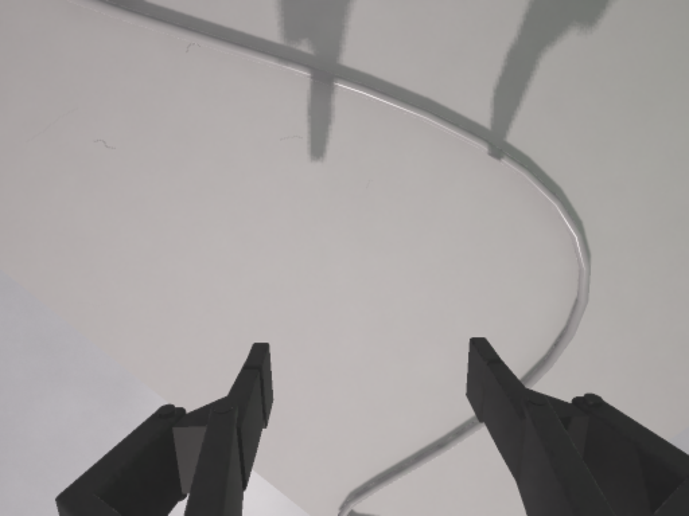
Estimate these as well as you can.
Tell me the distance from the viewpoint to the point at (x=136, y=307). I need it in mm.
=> Estimated at 223 mm.
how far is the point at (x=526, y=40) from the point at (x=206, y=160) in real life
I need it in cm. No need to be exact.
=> 16 cm or so.
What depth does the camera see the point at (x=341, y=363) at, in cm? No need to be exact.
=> Somewhere near 24 cm.
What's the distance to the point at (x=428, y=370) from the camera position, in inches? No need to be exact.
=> It's roughly 10 in from the lens.
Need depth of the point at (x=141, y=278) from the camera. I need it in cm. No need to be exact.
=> 22 cm from the camera.
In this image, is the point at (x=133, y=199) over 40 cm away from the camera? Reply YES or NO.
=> NO.
